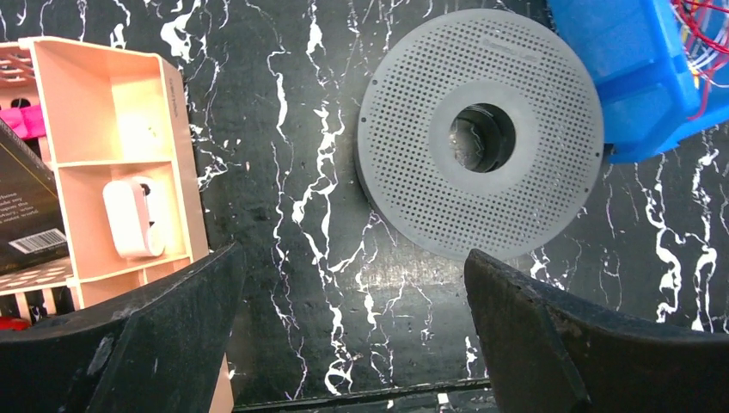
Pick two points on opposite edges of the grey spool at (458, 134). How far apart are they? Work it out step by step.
True span ~ 19.7 cm
Opposite edges: (358, 134), (603, 134)
Apparent span = 603 - 358 = 245 px
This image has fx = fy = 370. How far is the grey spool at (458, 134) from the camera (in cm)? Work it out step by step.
Distance = focal length * true span / apparent span = 370 * 19.7 / 245 = 29.8 cm
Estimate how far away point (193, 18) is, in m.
0.337
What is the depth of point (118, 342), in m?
0.072
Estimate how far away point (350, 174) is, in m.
0.354
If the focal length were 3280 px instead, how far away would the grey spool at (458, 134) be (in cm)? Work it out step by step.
Distance = focal length * true span / apparent span = 3280 * 19.7 / 245 = 263.7 cm
